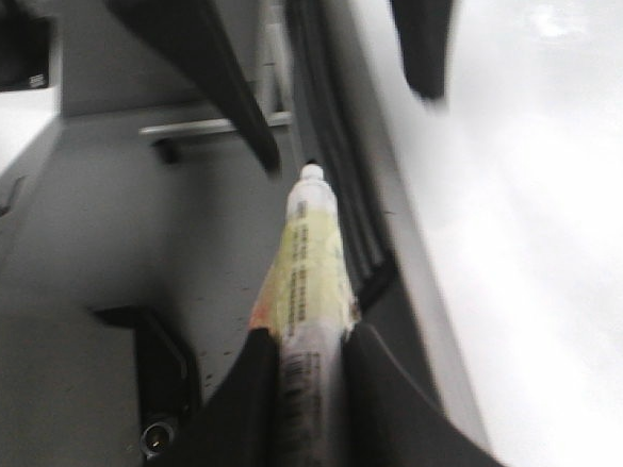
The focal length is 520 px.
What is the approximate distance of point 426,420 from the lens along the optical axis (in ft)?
0.256

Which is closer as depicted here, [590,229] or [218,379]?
[590,229]

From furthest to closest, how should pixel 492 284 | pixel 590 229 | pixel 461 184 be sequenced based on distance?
pixel 461 184
pixel 492 284
pixel 590 229

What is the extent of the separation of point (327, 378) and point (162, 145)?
1.268m

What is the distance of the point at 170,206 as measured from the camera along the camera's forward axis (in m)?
1.252

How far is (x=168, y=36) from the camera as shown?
13.5cm

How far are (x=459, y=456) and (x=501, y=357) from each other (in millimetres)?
225

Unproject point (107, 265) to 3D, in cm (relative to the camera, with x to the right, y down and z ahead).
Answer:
(-46.0, 7.2, 118.1)

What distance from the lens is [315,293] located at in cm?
12.0

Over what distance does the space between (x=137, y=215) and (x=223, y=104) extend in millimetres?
1152

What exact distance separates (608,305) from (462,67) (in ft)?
0.516

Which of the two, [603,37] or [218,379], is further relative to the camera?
[218,379]

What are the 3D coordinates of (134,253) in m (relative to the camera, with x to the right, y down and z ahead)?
(-0.405, 0.046, 1.199)

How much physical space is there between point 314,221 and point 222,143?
4.041ft

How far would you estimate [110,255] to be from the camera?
1192mm

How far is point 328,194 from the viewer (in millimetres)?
159

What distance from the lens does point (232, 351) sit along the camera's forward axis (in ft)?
3.678

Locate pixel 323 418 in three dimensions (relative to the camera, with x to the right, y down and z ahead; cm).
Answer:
(0.2, 3.3, 9.3)

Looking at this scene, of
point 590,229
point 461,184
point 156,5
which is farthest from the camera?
point 461,184

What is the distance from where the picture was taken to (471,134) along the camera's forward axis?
0.303m

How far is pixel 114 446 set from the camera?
746 millimetres

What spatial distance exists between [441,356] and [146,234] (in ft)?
3.391

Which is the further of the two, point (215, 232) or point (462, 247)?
point (215, 232)
